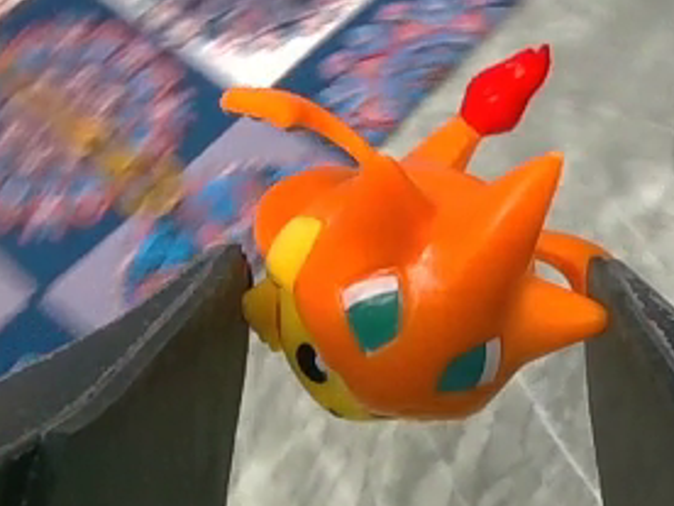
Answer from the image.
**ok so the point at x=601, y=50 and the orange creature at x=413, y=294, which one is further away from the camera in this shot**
The point at x=601, y=50.

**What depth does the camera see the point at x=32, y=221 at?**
0.401 m.

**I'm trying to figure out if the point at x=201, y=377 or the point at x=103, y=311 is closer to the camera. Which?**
The point at x=201, y=377.

